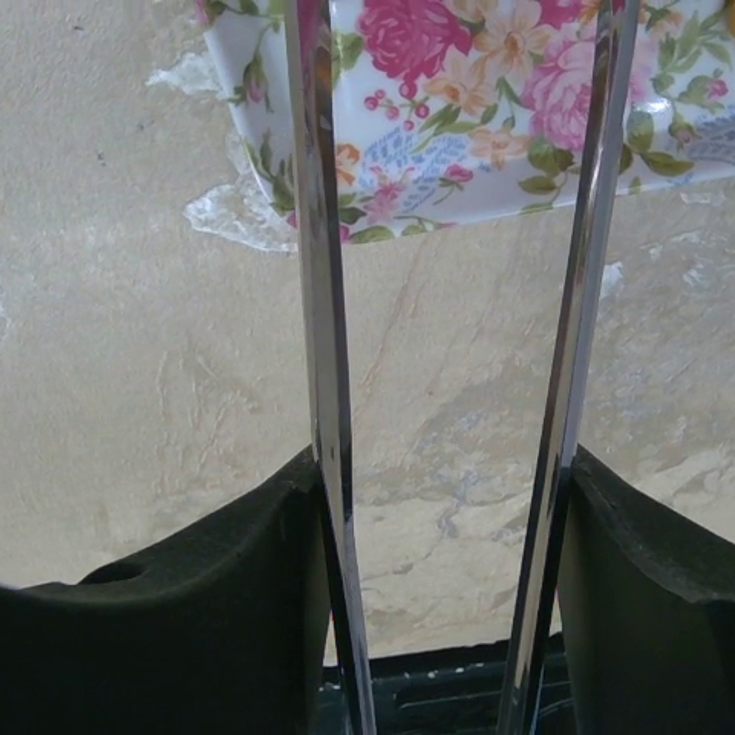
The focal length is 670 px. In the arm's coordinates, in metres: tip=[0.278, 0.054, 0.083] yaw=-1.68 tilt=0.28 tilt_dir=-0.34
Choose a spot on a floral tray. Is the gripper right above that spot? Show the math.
Floral tray: at (460, 69)
Going straight down, the gripper lands at: (430, 287)
Gap right in the image ~ 0.009 m
Gap up in the image ~ 0.065 m
Image right, in the arm's axes = (cos(yaw), sin(yaw)) = (cos(-1.68), sin(-1.68)) = (-0.109, -0.994)
Image up, in the arm's axes = (-sin(yaw), cos(yaw)) = (0.994, -0.109)
Move = gap right * image right + gap up * image up = 0.009 * (-0.109, -0.994) + 0.065 * (0.994, -0.109) = (0.064, -0.016) m
New position = tip + move = (0.278, 0.054) + (0.064, -0.016) = (0.342, 0.038) m
Distance to move = sqrt(0.064**2 + (-0.016)**2) = 0.066 m
Lined up (within 0.02 m)? 0.066 >= 0.02, so no
